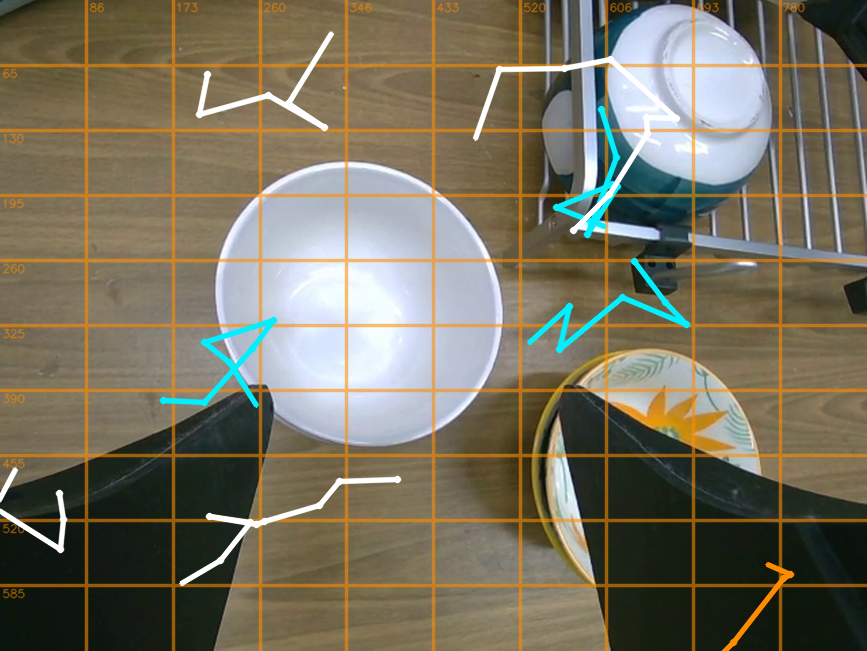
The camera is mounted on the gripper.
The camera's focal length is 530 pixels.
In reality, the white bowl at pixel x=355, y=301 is 11.5 centimeters wide.
